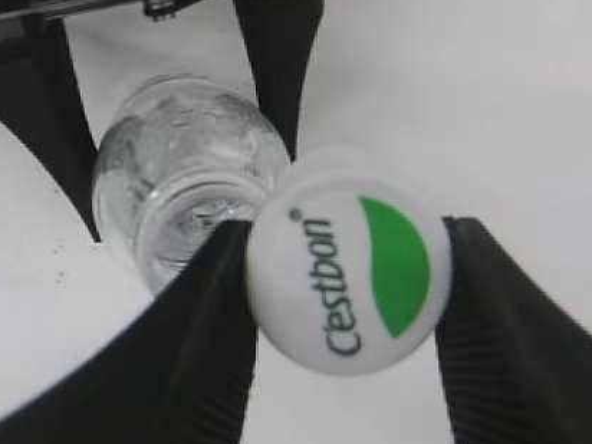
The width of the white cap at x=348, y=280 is 3.0 centimetres.
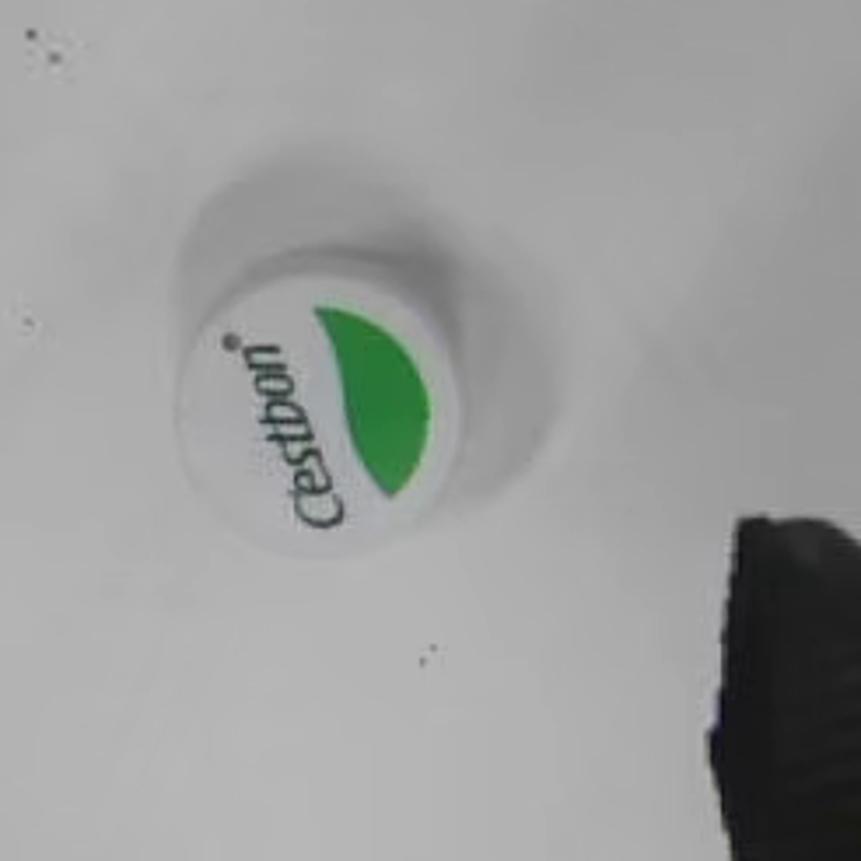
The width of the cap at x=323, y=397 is 2.9 centimetres.
